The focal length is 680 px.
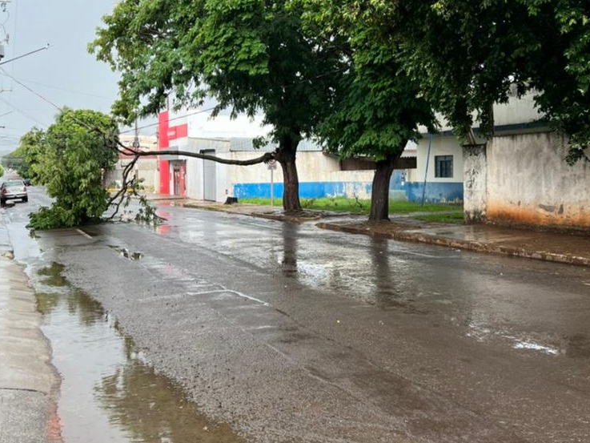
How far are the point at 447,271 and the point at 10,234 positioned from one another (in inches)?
624

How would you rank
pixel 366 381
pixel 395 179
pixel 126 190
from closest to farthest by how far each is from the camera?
pixel 366 381, pixel 126 190, pixel 395 179

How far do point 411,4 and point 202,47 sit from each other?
37.1 feet

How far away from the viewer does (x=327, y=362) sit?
657cm

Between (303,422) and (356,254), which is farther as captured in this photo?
(356,254)

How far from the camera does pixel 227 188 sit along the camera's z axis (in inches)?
1805

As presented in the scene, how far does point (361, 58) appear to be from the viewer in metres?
20.8

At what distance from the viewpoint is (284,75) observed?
89.1ft

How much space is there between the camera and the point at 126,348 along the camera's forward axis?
7.33 meters

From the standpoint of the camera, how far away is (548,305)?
9.30 m

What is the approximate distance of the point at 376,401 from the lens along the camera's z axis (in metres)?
5.44

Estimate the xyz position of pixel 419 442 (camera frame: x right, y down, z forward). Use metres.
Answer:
(0.84, 1.50, 4.62)

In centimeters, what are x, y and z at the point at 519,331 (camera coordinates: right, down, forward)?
(256, 125, 782)

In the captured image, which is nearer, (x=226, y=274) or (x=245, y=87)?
(x=226, y=274)

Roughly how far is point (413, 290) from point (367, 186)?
34054 millimetres

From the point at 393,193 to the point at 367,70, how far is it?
18.2 meters

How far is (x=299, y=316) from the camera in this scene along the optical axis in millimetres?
8709

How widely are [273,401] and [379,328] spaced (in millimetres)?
2819

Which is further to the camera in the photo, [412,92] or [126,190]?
[126,190]

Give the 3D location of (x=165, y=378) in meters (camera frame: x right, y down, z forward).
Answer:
(-1.19, 1.44, 6.18)

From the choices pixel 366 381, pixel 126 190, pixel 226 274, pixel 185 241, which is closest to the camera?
pixel 366 381

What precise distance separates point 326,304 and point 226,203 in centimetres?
3277

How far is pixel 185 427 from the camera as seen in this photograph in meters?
4.95
